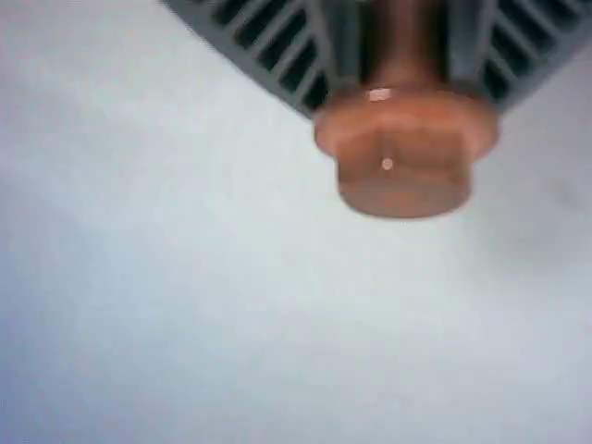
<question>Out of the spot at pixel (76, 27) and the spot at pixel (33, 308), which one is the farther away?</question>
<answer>The spot at pixel (33, 308).</answer>
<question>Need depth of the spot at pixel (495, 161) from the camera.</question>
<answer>14.7 cm.</answer>
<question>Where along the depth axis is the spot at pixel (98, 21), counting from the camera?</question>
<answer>11.9 cm.</answer>
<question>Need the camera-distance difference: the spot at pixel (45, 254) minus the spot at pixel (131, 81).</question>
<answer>2.8 cm.</answer>
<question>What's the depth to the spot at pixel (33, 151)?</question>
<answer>13.6 cm.</answer>
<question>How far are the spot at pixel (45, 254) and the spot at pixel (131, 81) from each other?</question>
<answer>7.4 cm.</answer>
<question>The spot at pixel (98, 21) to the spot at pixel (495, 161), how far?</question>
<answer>13.4 cm.</answer>
